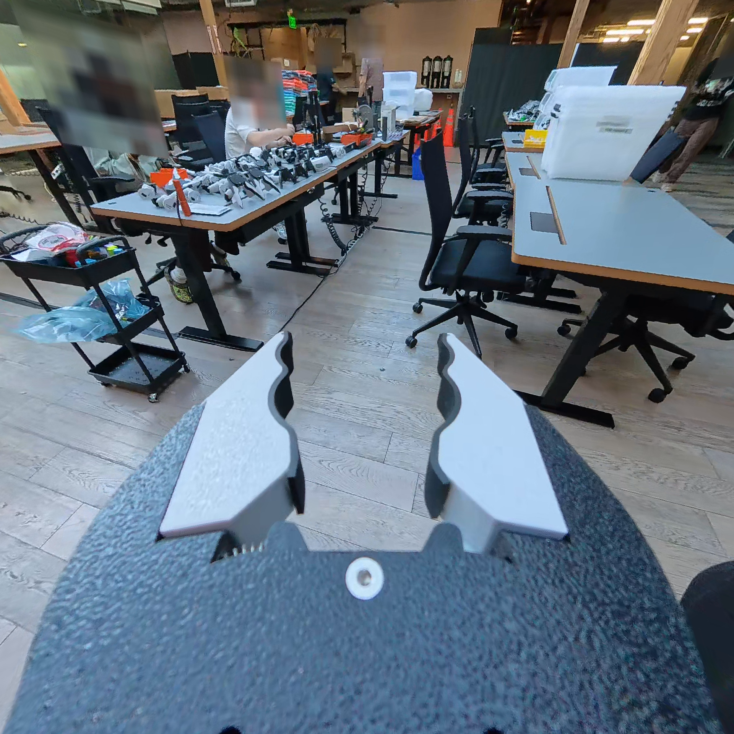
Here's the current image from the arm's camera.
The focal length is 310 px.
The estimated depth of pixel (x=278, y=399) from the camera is 9.7 centimetres.
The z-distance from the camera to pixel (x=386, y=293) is 236.5 centimetres.
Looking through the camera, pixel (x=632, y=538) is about 5.9 centimetres away.
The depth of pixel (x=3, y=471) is 126.8 centimetres.
